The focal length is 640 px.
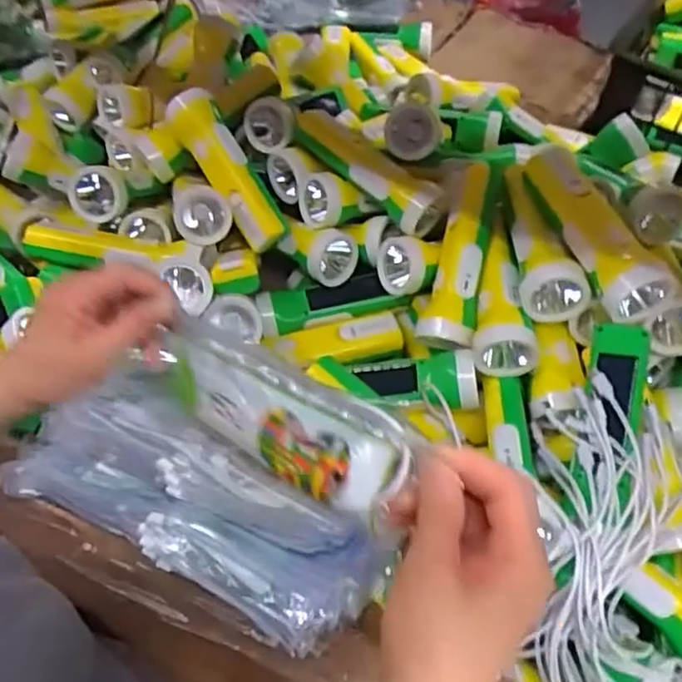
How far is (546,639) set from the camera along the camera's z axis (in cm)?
43.7

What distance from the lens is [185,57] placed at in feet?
2.449

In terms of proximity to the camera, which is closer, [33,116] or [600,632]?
[600,632]

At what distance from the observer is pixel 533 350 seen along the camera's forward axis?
0.513 metres

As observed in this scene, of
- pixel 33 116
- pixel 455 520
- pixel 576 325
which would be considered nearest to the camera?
pixel 455 520

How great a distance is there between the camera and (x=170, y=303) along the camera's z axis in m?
0.393

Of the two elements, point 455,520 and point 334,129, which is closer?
point 455,520

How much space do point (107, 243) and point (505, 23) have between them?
2.378 feet

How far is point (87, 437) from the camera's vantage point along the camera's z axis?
46.8 centimetres

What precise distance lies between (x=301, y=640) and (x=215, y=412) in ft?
0.471

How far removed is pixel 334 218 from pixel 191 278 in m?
0.157

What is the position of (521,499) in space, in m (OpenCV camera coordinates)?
(0.080, 0.070, 0.284)

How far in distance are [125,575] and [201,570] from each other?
0.251ft

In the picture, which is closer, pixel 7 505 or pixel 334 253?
pixel 7 505

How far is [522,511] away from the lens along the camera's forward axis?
28.2 cm

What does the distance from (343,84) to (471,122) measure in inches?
6.25

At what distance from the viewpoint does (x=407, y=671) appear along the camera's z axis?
0.259 m

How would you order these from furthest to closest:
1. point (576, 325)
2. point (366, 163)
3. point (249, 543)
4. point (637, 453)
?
point (366, 163) > point (576, 325) > point (637, 453) > point (249, 543)

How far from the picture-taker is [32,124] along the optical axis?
74.7 cm

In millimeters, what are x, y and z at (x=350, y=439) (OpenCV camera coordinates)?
(5, 49, 320)

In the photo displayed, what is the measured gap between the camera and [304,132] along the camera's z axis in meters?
0.626

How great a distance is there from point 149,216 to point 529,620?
50.5 centimetres

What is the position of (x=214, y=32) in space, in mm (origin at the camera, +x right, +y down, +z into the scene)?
(-138, -338, 707)
